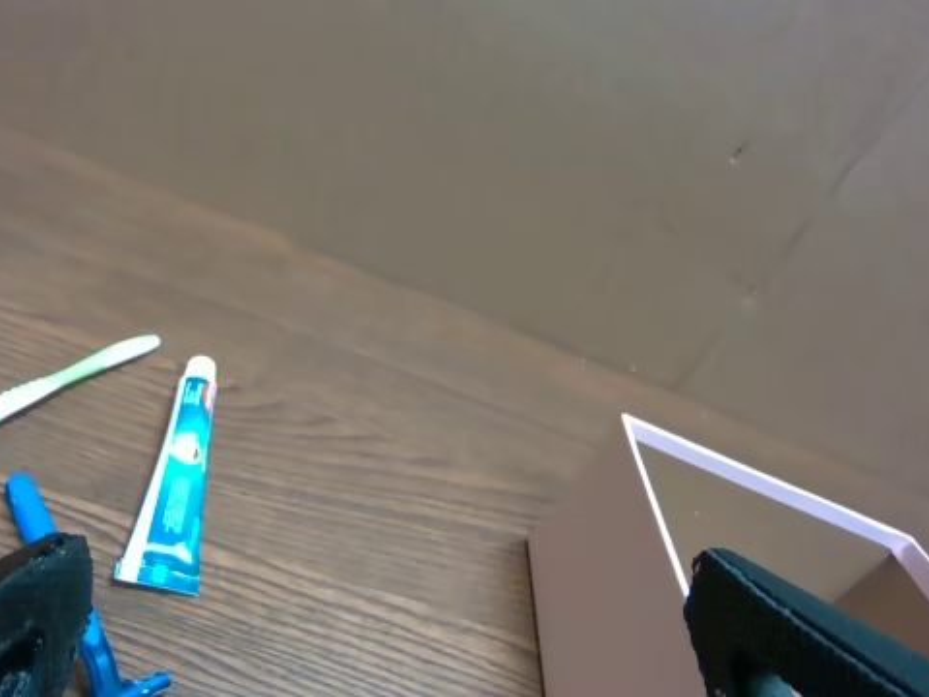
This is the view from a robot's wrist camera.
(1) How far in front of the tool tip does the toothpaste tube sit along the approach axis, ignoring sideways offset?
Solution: ~122 millimeters.
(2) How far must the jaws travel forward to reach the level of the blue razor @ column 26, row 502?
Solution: ~129 millimeters.
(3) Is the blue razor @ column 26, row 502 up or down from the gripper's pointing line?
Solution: Down.
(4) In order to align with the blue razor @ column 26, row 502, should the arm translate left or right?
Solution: Left.
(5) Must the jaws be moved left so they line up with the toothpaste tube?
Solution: Yes.
